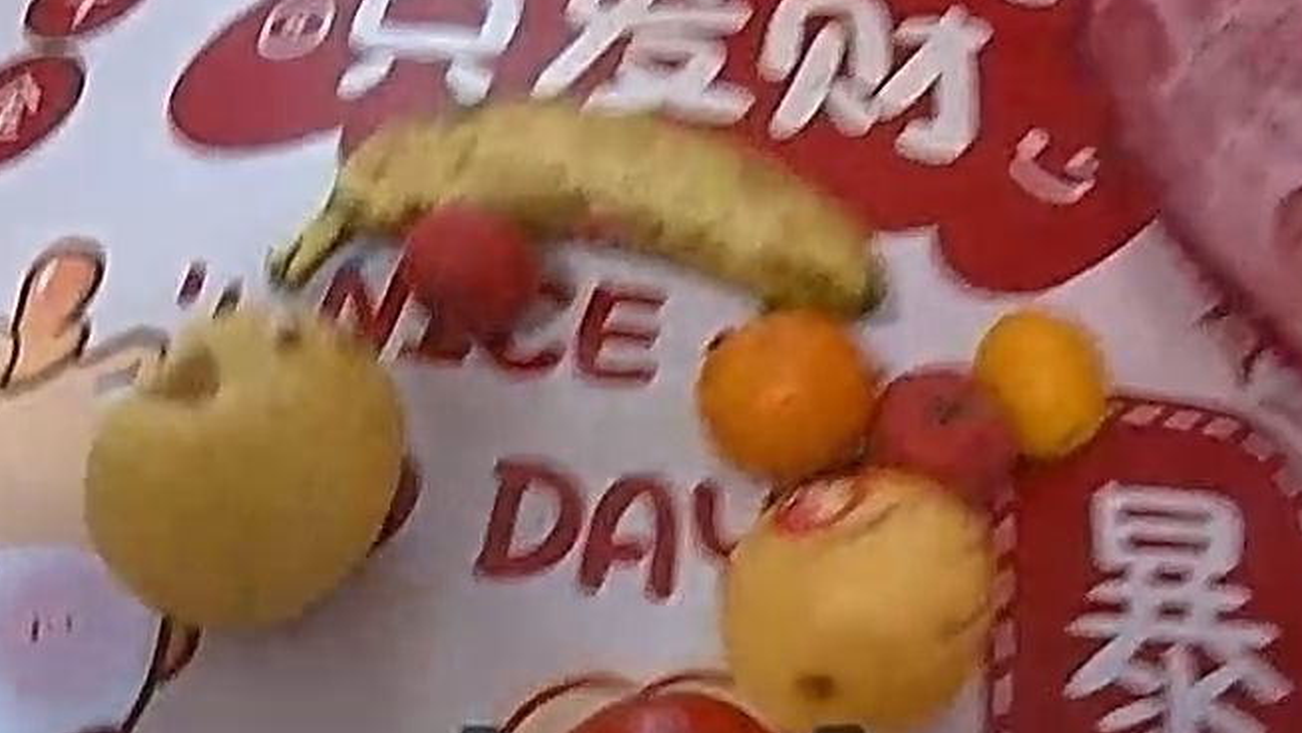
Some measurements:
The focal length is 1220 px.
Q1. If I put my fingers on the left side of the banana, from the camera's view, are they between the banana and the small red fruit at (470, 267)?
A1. Yes.

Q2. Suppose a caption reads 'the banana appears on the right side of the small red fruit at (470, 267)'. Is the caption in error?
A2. No.

